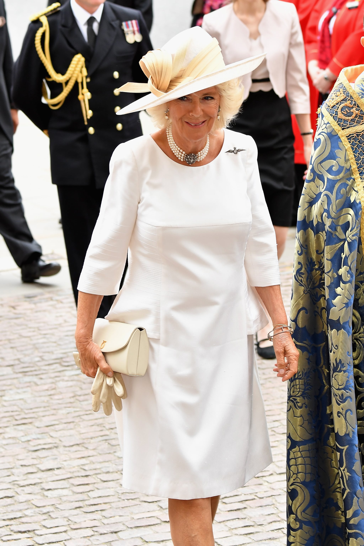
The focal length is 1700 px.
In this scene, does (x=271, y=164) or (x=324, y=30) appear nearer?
(x=271, y=164)

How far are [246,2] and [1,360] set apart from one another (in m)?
2.59

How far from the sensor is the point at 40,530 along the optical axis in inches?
252

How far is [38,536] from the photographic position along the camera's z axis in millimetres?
6309

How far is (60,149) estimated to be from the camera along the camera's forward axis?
930 cm

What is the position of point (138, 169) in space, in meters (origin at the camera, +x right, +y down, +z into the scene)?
(-0.13, -0.31, 5.02)

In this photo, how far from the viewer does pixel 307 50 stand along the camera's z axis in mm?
14344

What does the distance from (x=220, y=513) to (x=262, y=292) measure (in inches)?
59.4

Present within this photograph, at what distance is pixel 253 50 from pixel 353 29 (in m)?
3.08

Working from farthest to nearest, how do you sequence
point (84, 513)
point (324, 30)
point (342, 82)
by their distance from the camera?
point (324, 30) > point (84, 513) > point (342, 82)

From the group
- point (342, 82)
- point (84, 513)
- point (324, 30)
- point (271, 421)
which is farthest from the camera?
point (324, 30)

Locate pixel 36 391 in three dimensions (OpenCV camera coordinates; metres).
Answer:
(-0.78, 0.64, 9.16)

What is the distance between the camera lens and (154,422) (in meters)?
5.15

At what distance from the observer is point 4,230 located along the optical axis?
43.4 feet

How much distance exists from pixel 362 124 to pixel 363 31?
531 centimetres

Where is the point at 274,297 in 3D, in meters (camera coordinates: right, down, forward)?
(0.29, 0.08, 5.34)

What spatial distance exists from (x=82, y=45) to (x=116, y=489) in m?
2.97

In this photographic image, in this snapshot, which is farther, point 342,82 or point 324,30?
point 324,30

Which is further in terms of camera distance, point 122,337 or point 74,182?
point 74,182

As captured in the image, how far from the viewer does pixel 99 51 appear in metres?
9.11

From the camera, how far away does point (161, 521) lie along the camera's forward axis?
648 cm

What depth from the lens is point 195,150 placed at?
5.06 m

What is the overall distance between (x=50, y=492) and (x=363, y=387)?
2477 mm
